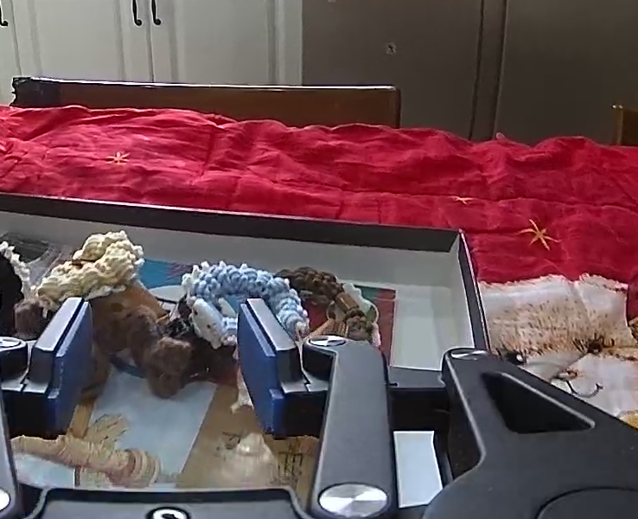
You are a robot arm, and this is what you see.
[request] What depth does the camera see the spot at (57, 96) at?
[reply] about 0.694 meters
[request] is the camera less than 1.2 meters away from the spot at (579, 162)
[reply] yep
[request] Not the pixel distance, the real one: how far is the spot at (382, 330) from the spot at (545, 129)?
[reply] about 1.186 meters
[request] Is the spot at (205, 108) less than 0.5 meters away from where the picture was taken?
[reply] nope
